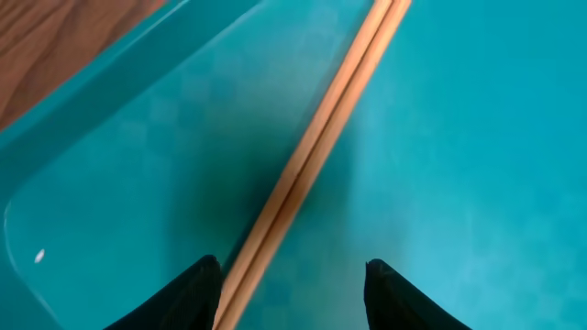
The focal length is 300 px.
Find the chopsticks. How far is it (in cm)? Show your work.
Pixel: (315, 150)
Opposite edges: (292, 154), (320, 169)
Size in pixels = sqrt((320 - 292)^2 + (169 - 154)^2) = 32 px
Real size: about 1.4 cm
Distance = focal length * real size / size in pixels = 300 * 1.4 / 32 = 13.1 cm
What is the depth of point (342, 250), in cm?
13.9
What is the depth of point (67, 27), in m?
0.13
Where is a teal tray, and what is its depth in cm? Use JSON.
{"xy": [459, 183], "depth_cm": 13.5}
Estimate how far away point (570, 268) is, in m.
0.14
